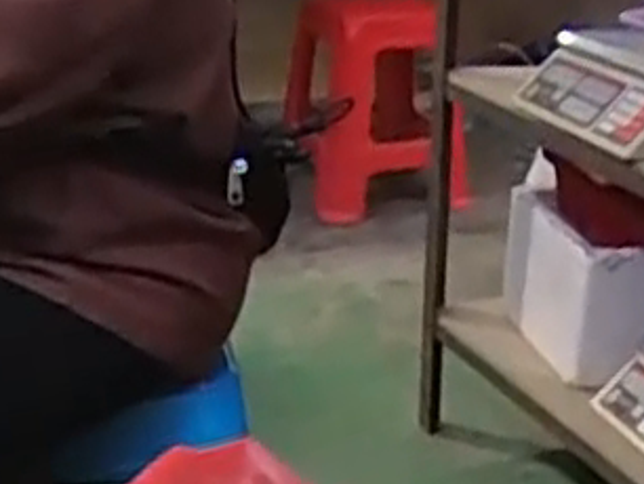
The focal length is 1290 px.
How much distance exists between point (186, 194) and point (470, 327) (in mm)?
858

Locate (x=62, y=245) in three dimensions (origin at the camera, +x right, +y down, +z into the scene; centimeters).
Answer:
(-19.5, 0.3, 99.8)

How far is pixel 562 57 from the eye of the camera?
153.0 cm

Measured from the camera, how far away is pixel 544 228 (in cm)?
172.6

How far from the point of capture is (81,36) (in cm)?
90.6

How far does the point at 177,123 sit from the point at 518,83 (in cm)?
66.2

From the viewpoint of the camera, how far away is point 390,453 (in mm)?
1875

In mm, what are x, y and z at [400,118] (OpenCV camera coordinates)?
(171, -267, 2797)

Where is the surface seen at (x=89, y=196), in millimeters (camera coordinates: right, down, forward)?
(-176, -34, 1006)

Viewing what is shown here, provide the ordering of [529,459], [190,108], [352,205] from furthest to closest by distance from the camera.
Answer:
[352,205]
[529,459]
[190,108]

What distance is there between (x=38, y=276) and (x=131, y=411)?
15.2 centimetres

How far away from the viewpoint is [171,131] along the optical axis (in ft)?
3.35

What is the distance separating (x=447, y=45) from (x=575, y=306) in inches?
15.33

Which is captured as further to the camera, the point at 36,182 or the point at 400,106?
the point at 400,106

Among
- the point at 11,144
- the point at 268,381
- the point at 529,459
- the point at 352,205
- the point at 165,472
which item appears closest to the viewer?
the point at 165,472

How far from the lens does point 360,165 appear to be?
2.63 m

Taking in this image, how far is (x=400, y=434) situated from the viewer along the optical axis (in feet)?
6.36

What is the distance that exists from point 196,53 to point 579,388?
89.8 cm

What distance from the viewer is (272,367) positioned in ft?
6.97

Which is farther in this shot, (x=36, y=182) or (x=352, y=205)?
(x=352, y=205)

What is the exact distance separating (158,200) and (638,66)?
0.66 m

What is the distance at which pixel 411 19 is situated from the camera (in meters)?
2.47

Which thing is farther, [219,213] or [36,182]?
[219,213]
